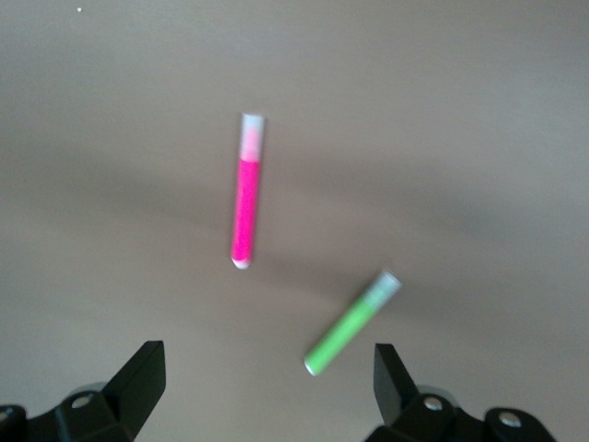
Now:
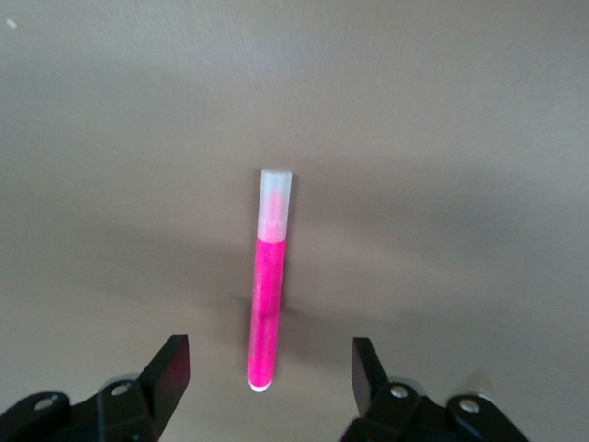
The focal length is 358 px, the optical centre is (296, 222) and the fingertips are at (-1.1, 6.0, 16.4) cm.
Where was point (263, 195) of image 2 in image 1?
[244, 130]
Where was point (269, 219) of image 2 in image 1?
[249, 146]
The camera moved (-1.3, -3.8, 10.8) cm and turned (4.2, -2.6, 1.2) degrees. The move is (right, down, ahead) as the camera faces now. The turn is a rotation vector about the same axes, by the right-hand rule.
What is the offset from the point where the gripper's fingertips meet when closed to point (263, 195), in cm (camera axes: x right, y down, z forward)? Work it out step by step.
In image 1: (244, 130)
Lens distortion: small
With the camera's turn undone = (244, 130) rotated by (-4.2, 2.6, -1.2) degrees = (260, 159)
Shift in y = 159 - 195 = -36 px
Pixels from centre = 159 - 222 = -63 px
Depth = (focal length * move down - pixels from centre * move ahead) / shift = (358 * (-3.8) - (-63) * 10.8) / (-36) = (-1360.4 - (-680.4)) / (-36) = -680 / (-36) = 18.9 cm
Right of the camera = (x - centre x) * depth / focal length = (263 - 296) * 18.9 / 358 = -1.7 cm
Down from the camera = (y - centre y) * depth / focal length = (195 - 222) * 18.9 / 358 = -1.4 cm
From the fingertips = (right, down, depth) - fingertips = (-1.7, -1.4, 18.9) - (-1.1, 6.0, 16.4) = (-0.6, -7.4, 2.5) cm
Would the fingertips close on that exact spot? no
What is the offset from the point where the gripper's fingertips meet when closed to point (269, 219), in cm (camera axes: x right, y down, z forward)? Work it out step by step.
In image 1: (249, 146)
Lens distortion: small
With the camera's turn undone = (249, 146) rotated by (-4.2, 2.6, -1.2) degrees = (265, 174)
Shift in y = 174 - 219 = -45 px
Pixels from centre = 174 - 222 = -48 px
Depth = (focal length * move down - pixels from centre * move ahead) / shift = (358 * (-3.8) - (-48) * 10.8) / (-45) = (-1360.4 - (-518.4)) / (-45) = -842 / (-45) = 18.7 cm
Right of the camera = (x - centre x) * depth / focal length = (269 - 296) * 18.7 / 358 = -1.4 cm
Down from the camera = (y - centre y) * depth / focal length = (219 - 222) * 18.7 / 358 = -0.2 cm
From the fingertips = (right, down, depth) - fingertips = (-1.4, -0.2, 18.7) - (-1.1, 6.0, 16.4) = (-0.3, -6.2, 2.3) cm
Would the fingertips close on that exact spot? no
